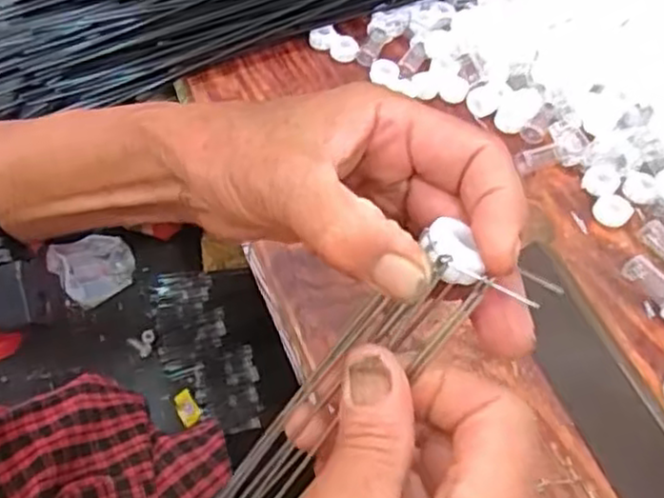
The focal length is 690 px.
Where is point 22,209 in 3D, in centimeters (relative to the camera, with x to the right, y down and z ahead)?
(-14.2, -1.8, 29.9)

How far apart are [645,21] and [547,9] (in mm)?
72

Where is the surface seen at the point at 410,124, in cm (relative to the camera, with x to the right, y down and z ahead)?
(2.6, -4.5, 24.8)

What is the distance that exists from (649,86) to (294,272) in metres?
0.306

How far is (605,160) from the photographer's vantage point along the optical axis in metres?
0.527

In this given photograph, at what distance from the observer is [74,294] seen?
3.887 feet

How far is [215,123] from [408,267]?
3.66 inches

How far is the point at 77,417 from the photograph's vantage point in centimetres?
49.7

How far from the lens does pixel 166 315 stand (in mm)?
1113

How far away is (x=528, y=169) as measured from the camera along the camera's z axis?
0.523 m

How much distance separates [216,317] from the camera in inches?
43.25

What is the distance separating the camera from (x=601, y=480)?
1.356ft

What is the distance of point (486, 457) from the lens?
0.212 metres

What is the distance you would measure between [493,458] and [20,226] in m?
0.223

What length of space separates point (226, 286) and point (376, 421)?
91.7 cm

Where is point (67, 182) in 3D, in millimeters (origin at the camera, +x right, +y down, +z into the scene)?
(-118, -30, 291)

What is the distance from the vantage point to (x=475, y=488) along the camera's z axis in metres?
0.205

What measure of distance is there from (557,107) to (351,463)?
0.405 m
